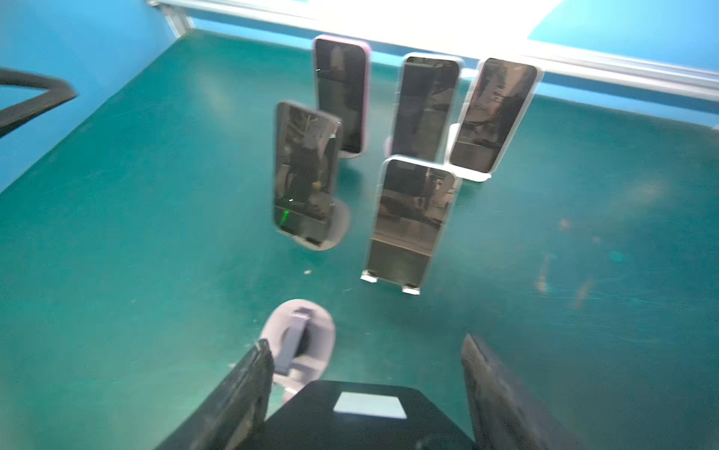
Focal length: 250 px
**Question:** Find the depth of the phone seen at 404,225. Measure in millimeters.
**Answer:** ~262 mm

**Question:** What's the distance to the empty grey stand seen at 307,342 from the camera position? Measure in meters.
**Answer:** ~0.287 m

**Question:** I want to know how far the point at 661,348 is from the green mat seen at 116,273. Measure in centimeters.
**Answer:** ~66.2 cm

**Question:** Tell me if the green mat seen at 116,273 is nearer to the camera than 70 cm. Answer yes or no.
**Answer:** yes

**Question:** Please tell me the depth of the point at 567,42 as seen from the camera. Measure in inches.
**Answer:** ~17.9 in

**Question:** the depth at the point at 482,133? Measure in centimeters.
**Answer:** ~35.6 cm

